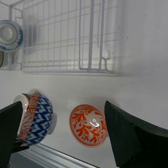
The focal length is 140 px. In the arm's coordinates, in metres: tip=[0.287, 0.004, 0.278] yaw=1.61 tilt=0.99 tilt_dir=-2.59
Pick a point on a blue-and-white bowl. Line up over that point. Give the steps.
Blue-and-white bowl: pixel (7, 34)
Spot straight below the gripper: (130, 89)
Error right in the picture ~ -0.375 m
Error up in the picture ~ 0.178 m
Picture right, in the arm's axes = (cos(yaw), sin(yaw)) = (cos(1.61), sin(1.61)) = (-0.039, 0.999)
Picture up, in the arm's axes = (-sin(yaw), cos(yaw)) = (-0.999, -0.039)
Move = error right * picture right + error up * picture up = -0.375 * (-0.039, 0.999) + 0.178 * (-0.999, -0.039) = (-0.163, -0.382) m
Target = tip + move = (0.287, 0.004) + (-0.163, -0.382) = (0.124, -0.378) m
Length of the move = sqrt((-0.163)**2 + (-0.382)**2) = 0.415 m
Lined up before moving (within 0.02 m)? 0.415 >= 0.02, so no
